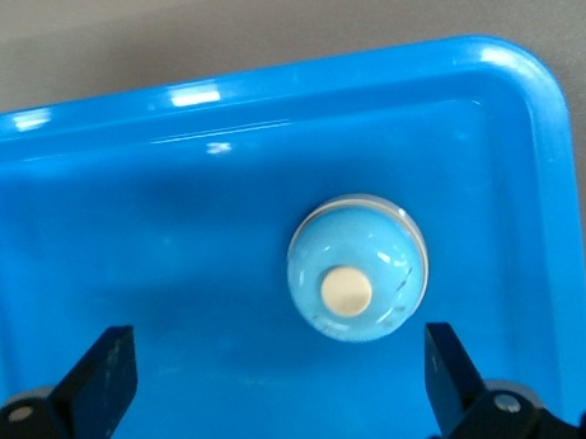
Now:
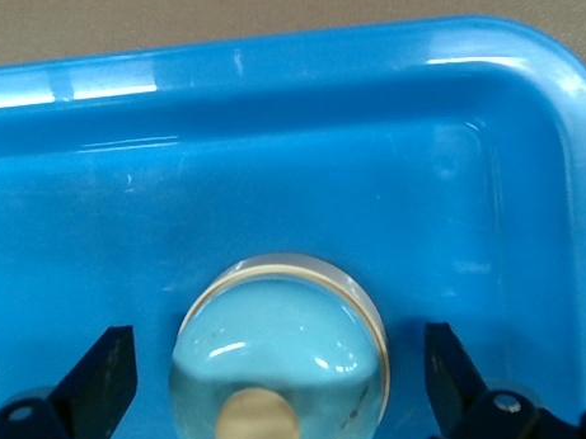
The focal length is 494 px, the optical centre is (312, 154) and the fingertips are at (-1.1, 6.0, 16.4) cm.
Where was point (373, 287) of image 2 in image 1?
[415, 214]
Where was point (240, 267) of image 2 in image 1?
[326, 203]
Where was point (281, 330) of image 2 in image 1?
[356, 237]
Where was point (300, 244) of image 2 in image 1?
[364, 187]
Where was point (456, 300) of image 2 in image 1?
[472, 222]
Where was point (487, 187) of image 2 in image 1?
[489, 144]
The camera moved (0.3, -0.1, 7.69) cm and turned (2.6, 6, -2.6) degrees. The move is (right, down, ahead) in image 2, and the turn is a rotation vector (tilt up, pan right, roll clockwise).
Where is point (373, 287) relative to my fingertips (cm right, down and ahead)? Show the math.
Same point in image 1: (415, 214)
Lens distortion: small
Without the rotation = (415, 214) rotated by (-2.6, -6, 2.6) degrees = (359, 239)
Parallax in y = 239 - 287 = -48 px
Pixels from centre = 239 - 154 = 85 px
Depth = (focal length * move down - pixels from centre * move ahead) / parallax = (494 * (-0.1) - 85 * 7.69) / (-48) = (-49.4 - 653.65) / (-48) = -703.05 / (-48) = 14.6 cm
Right of the camera = (x - centre x) * depth / focal length = (373 - 312) * 14.6 / 494 = 1.8 cm
Down from the camera = (y - centre y) * depth / focal length = (287 - 154) * 14.6 / 494 = 3.9 cm
Offset = (right, down, depth) - fingertips = (1.8, 3.9, 14.6) - (-1.1, 6.0, 16.4) = (2.9, -2.1, -1.8) cm
Between the fingers? no
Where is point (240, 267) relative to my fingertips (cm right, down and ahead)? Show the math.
Same point in image 1: (326, 203)
Lens distortion: small
Without the rotation = (326, 203) rotated by (-2.6, -6, 2.6) degrees = (271, 225)
Parallax in y = 225 - 267 = -42 px
Pixels from centre = 225 - 154 = 71 px
Depth = (focal length * move down - pixels from centre * move ahead) / parallax = (494 * (-0.1) - 71 * 7.69) / (-42) = (-49.4 - 545.99) / (-42) = -595.39 / (-42) = 14.2 cm
Right of the camera = (x - centre x) * depth / focal length = (240 - 312) * 14.2 / 494 = -2.1 cm
Down from the camera = (y - centre y) * depth / focal length = (267 - 154) * 14.2 / 494 = 3.2 cm
Offset = (right, down, depth) - fingertips = (-2.1, 3.2, 14.2) - (-1.1, 6.0, 16.4) = (-1.0, -2.8, -2.2) cm
Between the fingers? no
